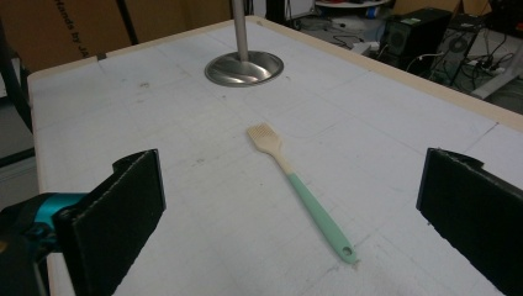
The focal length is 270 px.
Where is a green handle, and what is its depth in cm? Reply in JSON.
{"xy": [331, 231], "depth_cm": 23.8}
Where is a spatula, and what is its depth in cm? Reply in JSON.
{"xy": [265, 138], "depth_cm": 33.5}
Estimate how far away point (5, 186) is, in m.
1.148
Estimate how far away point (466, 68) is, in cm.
168.1
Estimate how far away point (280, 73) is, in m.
0.479
